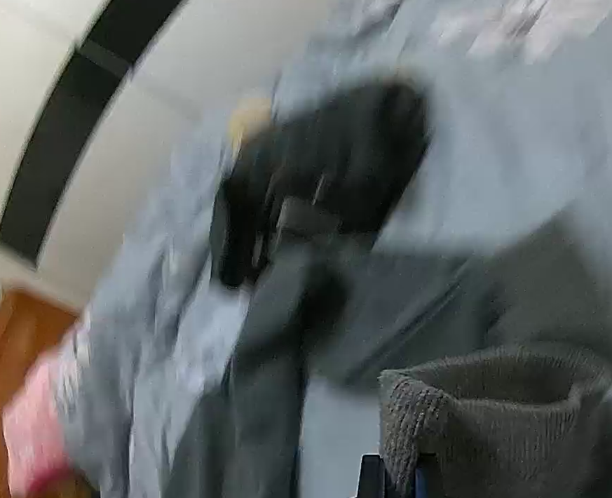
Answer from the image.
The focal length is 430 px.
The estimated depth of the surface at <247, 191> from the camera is 40.8 centimeters.
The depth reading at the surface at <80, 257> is 194.6 centimeters.
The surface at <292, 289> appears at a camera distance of 33.6 centimeters.
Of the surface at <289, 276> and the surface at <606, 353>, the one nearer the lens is the surface at <606, 353>.
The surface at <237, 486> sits 37.8 centimeters from the camera.
